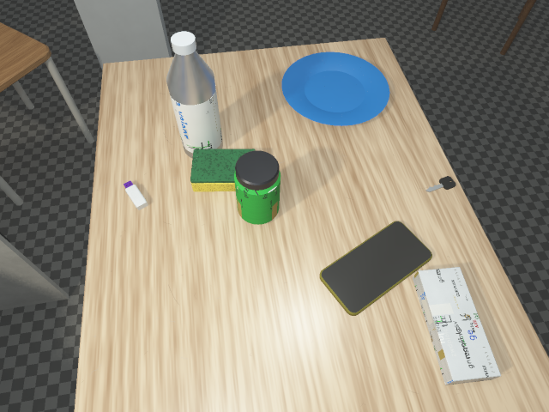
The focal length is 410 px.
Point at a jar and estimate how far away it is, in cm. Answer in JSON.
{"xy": [257, 186], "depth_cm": 51.2}
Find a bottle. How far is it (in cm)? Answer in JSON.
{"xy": [193, 96], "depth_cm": 54.4}
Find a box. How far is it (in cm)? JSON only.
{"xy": [455, 327], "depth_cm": 49.1}
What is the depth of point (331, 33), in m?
2.224
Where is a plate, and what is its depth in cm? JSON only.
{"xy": [335, 88], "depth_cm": 74.7}
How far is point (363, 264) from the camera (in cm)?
55.3
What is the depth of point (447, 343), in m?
0.481
